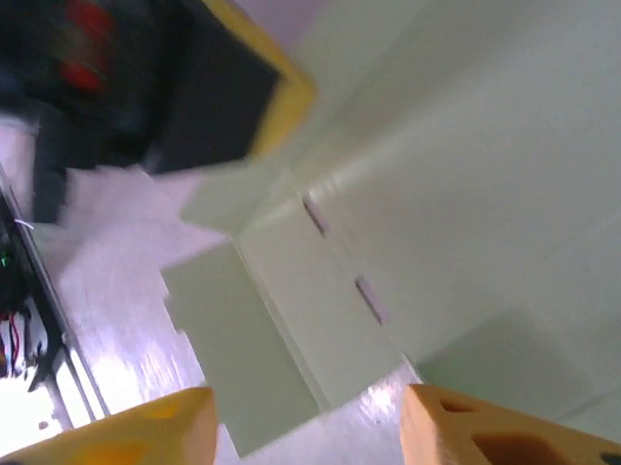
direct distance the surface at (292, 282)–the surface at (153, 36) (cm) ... 12
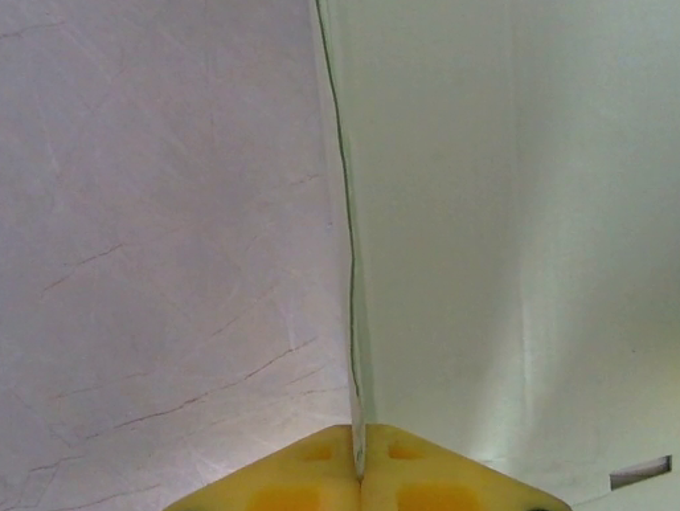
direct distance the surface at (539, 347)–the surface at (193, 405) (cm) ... 8
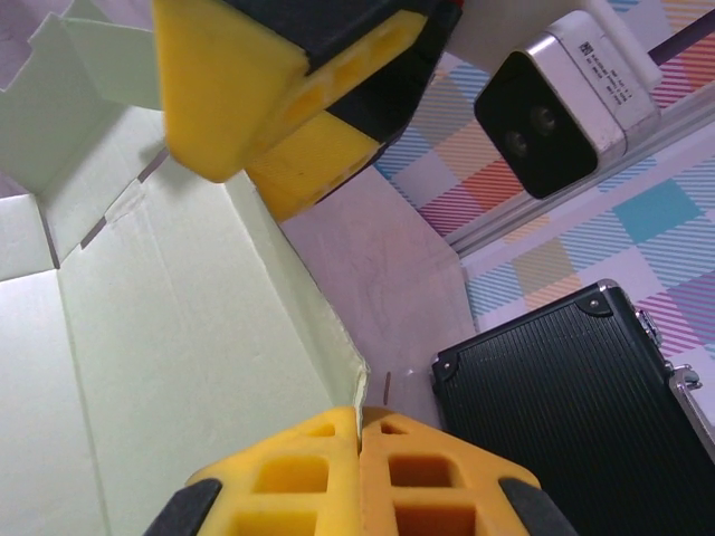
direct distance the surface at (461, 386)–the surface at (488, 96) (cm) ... 36
